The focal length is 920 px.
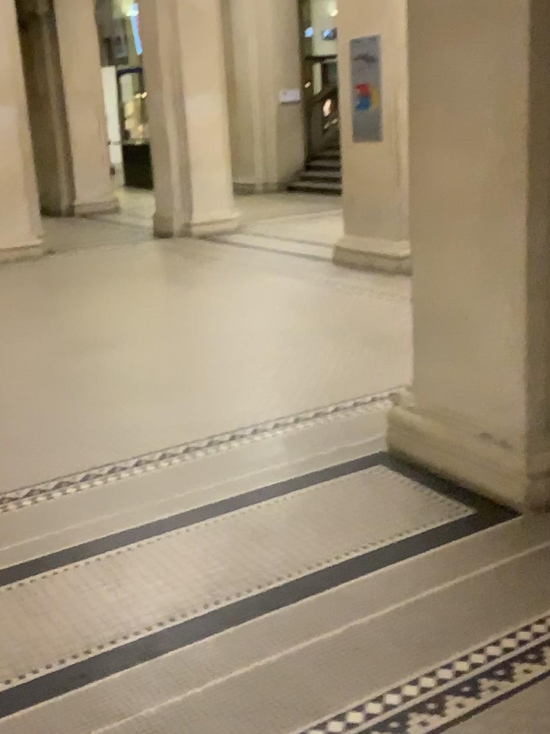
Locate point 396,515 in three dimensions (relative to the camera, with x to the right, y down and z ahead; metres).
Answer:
(0.46, 0.56, 3.53)

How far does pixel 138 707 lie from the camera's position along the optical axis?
2484mm

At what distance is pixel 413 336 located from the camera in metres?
3.92

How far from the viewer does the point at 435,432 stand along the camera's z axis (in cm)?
388

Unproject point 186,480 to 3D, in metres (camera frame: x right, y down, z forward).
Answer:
(-0.38, 0.48, 3.94)

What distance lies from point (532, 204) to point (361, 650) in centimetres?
167

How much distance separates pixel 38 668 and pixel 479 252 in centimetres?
216

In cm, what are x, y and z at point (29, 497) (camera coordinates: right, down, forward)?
(-102, 54, 384)

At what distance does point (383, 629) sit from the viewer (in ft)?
9.11

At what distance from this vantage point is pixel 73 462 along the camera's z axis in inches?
164

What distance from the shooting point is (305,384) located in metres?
5.02

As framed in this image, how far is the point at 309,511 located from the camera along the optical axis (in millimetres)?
3600

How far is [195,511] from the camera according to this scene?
3637 mm

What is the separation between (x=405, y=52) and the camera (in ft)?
12.0
